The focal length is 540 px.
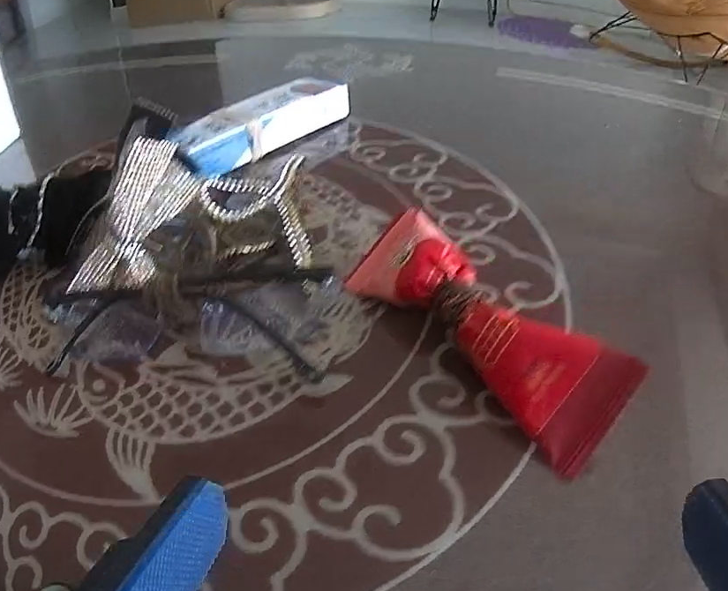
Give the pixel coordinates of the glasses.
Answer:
(230, 323)

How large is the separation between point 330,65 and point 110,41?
2808 mm

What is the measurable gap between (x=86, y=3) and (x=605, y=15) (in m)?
3.96

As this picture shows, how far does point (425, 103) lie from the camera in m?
0.36

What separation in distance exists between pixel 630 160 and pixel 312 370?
240 millimetres

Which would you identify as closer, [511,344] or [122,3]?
[511,344]

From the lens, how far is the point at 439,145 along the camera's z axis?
0.31m

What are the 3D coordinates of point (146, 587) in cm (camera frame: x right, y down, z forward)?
(-3.9, 4.8, 7.7)

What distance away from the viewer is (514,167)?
29.5 cm

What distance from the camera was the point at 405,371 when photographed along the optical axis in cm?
19.3

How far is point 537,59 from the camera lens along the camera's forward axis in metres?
0.44

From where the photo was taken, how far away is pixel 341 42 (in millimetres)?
480

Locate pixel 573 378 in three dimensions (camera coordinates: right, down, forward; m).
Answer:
(0.064, 0.026, 0.157)

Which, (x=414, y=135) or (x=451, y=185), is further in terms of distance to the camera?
(x=414, y=135)

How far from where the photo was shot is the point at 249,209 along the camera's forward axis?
8.96 inches

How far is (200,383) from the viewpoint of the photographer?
0.20m

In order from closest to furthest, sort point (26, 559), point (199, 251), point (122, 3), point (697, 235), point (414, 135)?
point (26, 559)
point (199, 251)
point (697, 235)
point (414, 135)
point (122, 3)

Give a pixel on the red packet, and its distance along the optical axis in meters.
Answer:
(514, 337), 0.168 meters

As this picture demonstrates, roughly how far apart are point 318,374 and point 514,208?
0.444ft
